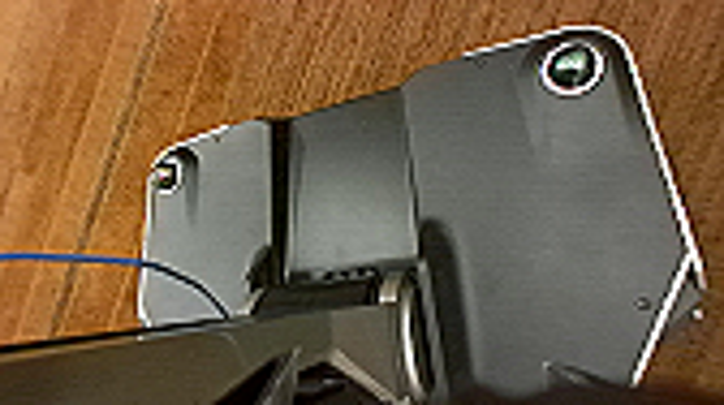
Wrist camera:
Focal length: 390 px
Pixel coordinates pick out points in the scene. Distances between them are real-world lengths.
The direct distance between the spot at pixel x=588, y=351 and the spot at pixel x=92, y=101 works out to 1.257 meters.
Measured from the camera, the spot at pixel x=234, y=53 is 0.895 meters away.
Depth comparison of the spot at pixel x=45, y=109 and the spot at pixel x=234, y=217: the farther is the spot at pixel x=45, y=109.
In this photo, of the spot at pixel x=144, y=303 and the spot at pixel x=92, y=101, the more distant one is the spot at pixel x=92, y=101.
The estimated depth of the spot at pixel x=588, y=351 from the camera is 0.349 meters.
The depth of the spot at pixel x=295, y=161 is 0.530 meters.
